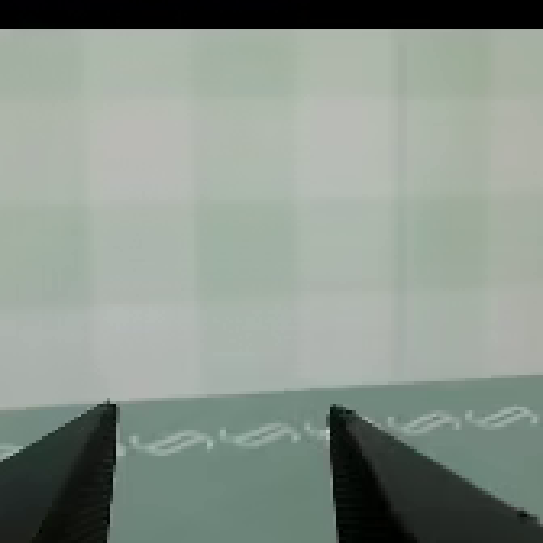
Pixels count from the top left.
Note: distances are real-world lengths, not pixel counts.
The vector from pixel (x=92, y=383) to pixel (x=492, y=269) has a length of 164 millimeters.
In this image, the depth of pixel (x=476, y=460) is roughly 329 millimeters.
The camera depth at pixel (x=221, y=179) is 288 millimeters.
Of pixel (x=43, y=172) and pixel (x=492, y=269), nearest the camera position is pixel (x=43, y=172).
